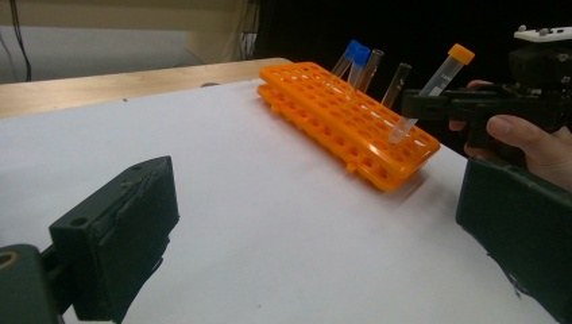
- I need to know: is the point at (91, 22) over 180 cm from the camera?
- No.
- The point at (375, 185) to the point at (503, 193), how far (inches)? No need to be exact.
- approx 10 in
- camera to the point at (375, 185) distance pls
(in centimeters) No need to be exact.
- 34 cm or so.
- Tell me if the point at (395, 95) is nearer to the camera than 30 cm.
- No.
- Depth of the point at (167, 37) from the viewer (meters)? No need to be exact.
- It's about 2.19 m away.
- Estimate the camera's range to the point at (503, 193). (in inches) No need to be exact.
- Close to 3 in.
